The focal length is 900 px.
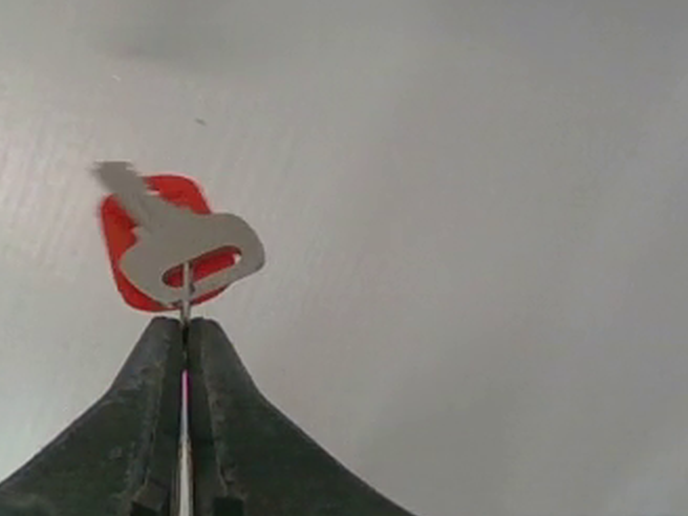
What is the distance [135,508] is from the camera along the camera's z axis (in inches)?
2.83

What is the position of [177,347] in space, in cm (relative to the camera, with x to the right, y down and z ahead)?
(-2.3, 1.2, 12.3)

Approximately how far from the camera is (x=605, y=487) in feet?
1.103

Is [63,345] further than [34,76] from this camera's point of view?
Yes

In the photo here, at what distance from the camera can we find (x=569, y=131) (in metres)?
0.255

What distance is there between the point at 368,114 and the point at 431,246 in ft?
0.153

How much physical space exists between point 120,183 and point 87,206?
1.1 cm

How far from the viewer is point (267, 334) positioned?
10.36 inches

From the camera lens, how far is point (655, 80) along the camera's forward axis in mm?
253

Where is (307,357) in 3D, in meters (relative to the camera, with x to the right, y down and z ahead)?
(-0.012, 0.029, 0.272)

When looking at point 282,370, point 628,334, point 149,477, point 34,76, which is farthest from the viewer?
point 628,334

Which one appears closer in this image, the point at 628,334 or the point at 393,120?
the point at 393,120

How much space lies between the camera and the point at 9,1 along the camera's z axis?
194 millimetres

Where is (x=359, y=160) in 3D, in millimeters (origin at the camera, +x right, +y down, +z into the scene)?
(3, -26, 242)

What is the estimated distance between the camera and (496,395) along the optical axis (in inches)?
11.80

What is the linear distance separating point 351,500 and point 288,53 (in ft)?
0.525

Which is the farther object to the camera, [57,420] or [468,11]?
[57,420]

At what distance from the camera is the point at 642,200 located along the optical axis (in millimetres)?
273

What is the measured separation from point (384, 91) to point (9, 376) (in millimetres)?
131

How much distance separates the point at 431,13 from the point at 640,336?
133 mm

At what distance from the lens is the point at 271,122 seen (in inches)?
9.00

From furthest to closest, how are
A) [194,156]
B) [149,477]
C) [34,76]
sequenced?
[194,156] > [34,76] > [149,477]
